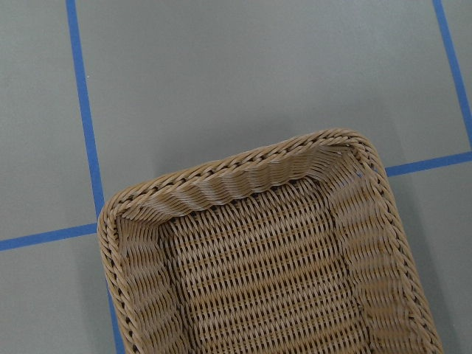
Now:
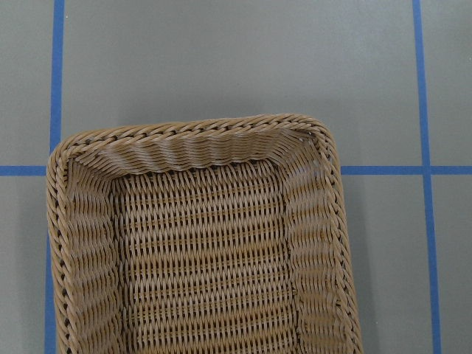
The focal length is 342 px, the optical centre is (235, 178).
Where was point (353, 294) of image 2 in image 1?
[426, 305]
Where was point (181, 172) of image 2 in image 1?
[223, 206]
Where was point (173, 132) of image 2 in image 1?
[210, 172]
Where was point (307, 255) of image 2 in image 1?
[367, 268]
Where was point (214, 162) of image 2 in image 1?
[255, 190]
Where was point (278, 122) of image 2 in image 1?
[313, 141]
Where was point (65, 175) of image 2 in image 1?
[115, 234]
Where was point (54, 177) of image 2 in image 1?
[105, 238]
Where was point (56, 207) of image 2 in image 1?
[112, 266]
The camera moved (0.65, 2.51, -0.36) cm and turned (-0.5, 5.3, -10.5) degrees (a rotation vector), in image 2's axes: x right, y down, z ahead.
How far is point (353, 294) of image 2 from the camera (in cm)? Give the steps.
Match in image 1: (426, 305)
Lens distortion: small
Corrected for the turn = (426, 305) rotated by (0.5, -5.3, 10.5) degrees = (362, 325)
Parallax in y = 325 − 294 = 31 px
Pixels from centre = 325 − 178 = 147 px
Depth = (focal length × move down − pixels from centre × move ahead) / parallax = (342 × 2.51 − 147 × (-0.36)) / 31 = (858.42 − (-52.92)) / 31 = 911.34 / 31 = 29.4 cm
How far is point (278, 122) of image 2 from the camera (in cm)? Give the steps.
Match in image 1: (313, 141)
Lens distortion: small
Corrected for the turn = (313, 141) rotated by (0.5, -5.3, 10.5) degrees = (286, 150)
Parallax in y = 150 − 122 = 28 px
Pixels from centre = 150 − 178 = -28 px
Depth = (focal length × move down − pixels from centre × move ahead) / parallax = (342 × 2.51 − (-28) × (-0.36)) / 28 = (858.42 − 10.08) / 28 = 848.34 / 28 = 30.3 cm
